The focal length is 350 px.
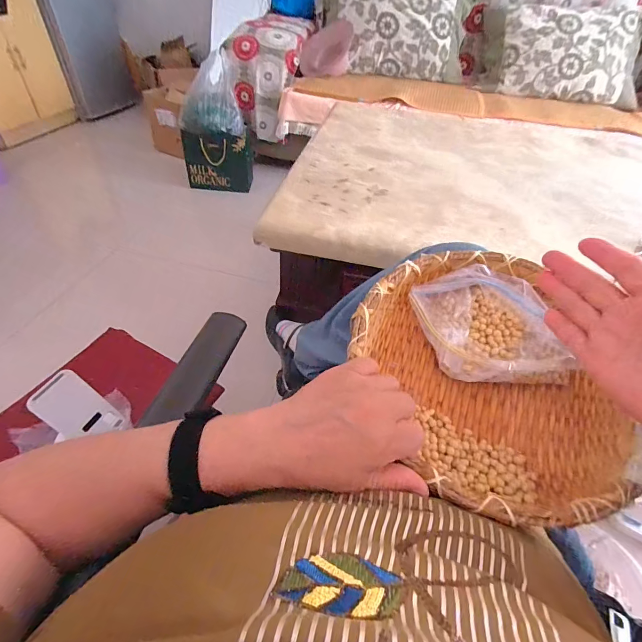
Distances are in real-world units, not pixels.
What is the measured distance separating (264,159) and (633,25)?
191.3 centimetres

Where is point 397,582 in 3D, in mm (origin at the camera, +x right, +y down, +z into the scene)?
(36, 123, 166)

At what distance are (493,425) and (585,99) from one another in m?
2.217

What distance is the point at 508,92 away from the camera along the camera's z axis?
1.768m

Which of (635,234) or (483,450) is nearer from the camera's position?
(483,450)

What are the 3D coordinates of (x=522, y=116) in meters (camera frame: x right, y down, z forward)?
(0.901, -0.915, 1.585)

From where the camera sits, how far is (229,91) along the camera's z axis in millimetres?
1395

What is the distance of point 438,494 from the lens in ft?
0.809

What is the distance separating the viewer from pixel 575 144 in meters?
1.153

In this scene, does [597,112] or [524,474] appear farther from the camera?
[597,112]

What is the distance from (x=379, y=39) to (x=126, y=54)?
1.313 metres

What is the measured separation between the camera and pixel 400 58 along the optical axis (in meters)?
1.771

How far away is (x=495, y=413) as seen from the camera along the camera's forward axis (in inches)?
13.11

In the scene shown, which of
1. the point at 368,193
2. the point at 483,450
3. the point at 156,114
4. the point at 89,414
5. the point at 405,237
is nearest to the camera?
the point at 483,450

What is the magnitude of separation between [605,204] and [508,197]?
0.743ft

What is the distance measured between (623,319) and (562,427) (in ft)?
0.399

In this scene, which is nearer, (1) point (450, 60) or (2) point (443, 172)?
(2) point (443, 172)

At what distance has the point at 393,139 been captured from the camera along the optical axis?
101.4 centimetres

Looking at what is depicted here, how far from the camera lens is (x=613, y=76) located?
1.731m

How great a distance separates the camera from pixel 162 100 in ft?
5.475

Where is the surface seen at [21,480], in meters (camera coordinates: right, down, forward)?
(-0.197, 0.105, 0.233)

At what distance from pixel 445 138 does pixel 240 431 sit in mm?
1092

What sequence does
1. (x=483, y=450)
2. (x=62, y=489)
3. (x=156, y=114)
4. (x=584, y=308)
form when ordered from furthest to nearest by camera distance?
(x=156, y=114) > (x=483, y=450) > (x=584, y=308) > (x=62, y=489)
